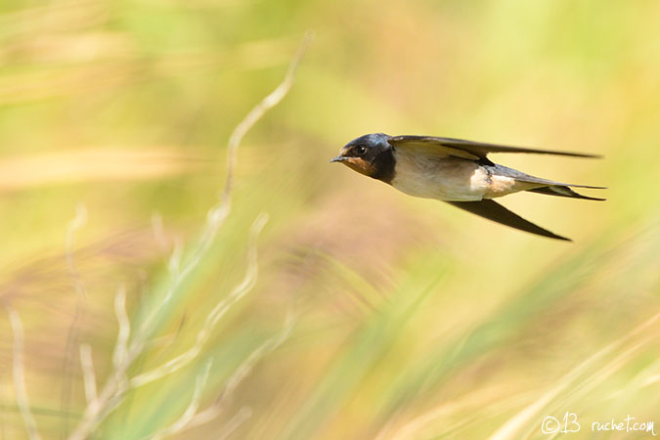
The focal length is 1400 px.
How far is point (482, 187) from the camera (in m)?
0.85
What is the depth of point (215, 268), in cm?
123.0
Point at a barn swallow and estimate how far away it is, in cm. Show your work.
Pixel: (454, 174)
Opposite edges: (342, 149), (602, 199)
Size in pixels = sqrt((602 - 342)**2 + (199 - 149)**2) = 265 px
Real size ~ 16.0 cm
Depth = focal length * real size / size in pixels = 1400 * 16.0 / 265 = 84.5 cm
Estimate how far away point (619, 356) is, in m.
1.02
